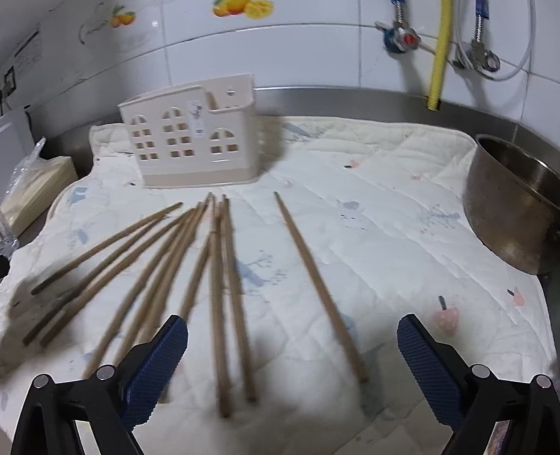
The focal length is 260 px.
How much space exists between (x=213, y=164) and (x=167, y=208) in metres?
0.09

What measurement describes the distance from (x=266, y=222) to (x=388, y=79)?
1.011ft

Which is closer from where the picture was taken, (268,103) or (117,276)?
(117,276)

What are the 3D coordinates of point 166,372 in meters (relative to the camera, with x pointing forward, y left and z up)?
(0.082, 0.044, -0.054)

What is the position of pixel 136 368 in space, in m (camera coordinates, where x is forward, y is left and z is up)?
(0.066, 0.047, -0.044)

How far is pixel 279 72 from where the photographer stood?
378 mm

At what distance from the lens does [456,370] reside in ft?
0.20

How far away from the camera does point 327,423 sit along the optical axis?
0.12 metres

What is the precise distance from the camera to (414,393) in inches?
5.02

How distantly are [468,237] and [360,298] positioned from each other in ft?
0.52

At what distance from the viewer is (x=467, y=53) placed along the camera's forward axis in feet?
0.86

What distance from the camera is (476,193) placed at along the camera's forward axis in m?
0.23

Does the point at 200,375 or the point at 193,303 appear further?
the point at 193,303

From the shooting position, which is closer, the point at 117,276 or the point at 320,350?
the point at 320,350

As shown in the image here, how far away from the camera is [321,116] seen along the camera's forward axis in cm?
38.8

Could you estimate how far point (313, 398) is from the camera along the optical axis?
0.14 meters

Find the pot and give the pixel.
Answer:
[522,205]

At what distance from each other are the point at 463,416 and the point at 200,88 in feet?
1.14
